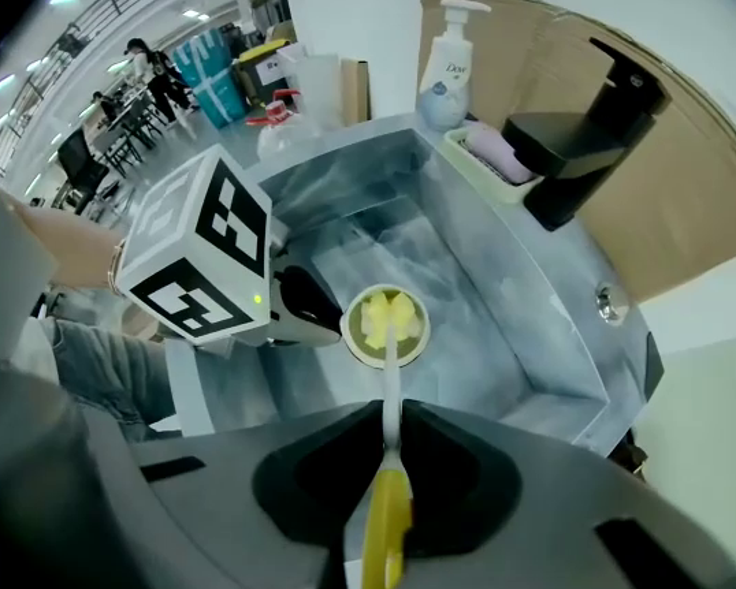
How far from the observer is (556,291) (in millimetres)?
146

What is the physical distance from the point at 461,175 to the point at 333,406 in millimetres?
332

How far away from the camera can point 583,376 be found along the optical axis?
13.1cm

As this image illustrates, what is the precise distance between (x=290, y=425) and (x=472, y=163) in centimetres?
27.2

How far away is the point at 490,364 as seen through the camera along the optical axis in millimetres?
252

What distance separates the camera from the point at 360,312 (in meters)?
0.228

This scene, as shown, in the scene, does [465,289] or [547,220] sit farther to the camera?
[465,289]

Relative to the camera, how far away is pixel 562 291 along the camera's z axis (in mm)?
145

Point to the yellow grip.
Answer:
(385, 544)

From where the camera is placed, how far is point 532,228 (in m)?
0.170

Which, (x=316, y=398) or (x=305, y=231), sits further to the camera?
(x=305, y=231)

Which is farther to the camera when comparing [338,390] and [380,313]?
[338,390]

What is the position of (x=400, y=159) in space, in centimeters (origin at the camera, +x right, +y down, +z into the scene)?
(4.5, -21.4, 28.8)

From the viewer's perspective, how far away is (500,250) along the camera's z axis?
0.202m

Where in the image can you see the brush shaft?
(390, 381)

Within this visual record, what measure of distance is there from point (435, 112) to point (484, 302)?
0.277 meters

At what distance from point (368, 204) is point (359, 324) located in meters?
0.236

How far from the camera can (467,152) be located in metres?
0.190

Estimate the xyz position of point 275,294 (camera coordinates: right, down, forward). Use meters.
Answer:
(-0.075, 0.000, 0.163)
